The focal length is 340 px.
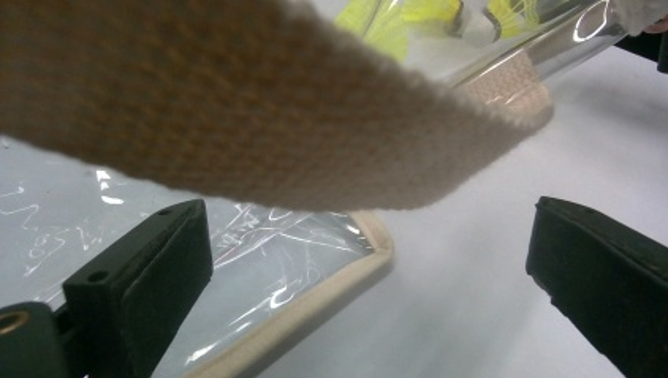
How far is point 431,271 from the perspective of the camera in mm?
168

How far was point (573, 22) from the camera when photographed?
0.10 metres

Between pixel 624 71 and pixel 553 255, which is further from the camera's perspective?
pixel 624 71

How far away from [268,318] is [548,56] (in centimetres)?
13.2

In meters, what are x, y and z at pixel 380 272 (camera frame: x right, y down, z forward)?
(0.022, 0.040, 0.162)

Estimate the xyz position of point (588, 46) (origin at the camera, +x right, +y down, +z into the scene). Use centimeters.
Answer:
(7.7, -4.3, 10.4)

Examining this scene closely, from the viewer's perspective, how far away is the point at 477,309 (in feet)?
0.52

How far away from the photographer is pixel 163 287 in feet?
0.22

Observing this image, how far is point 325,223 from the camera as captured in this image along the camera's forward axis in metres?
0.17

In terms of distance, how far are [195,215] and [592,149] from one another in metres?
0.31

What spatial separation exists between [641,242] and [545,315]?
4.51 inches

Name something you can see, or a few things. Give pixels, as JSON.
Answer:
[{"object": "beige strap", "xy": [236, 102]}]

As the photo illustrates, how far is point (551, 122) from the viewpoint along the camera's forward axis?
295 mm

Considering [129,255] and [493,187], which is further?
[493,187]

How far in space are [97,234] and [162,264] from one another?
4.42 inches

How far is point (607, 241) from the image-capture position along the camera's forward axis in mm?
67

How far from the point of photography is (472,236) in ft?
0.62

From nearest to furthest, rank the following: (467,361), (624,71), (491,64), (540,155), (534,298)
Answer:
(491,64), (467,361), (534,298), (540,155), (624,71)
